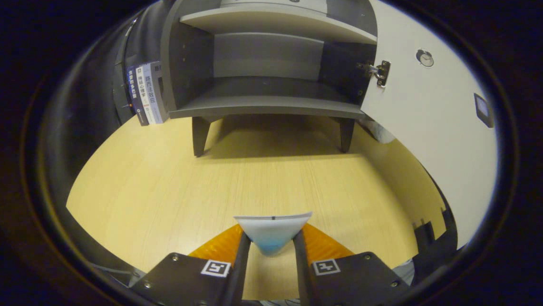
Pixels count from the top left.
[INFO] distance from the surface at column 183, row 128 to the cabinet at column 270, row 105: 12 in
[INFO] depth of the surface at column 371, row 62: 8 in
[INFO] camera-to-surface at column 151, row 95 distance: 14 in
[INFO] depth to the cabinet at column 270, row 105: 9 in
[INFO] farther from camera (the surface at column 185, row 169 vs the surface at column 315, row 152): the surface at column 315, row 152
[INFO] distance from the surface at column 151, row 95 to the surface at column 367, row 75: 23 in
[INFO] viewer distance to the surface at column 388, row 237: 7 in
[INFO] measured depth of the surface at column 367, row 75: 9 in
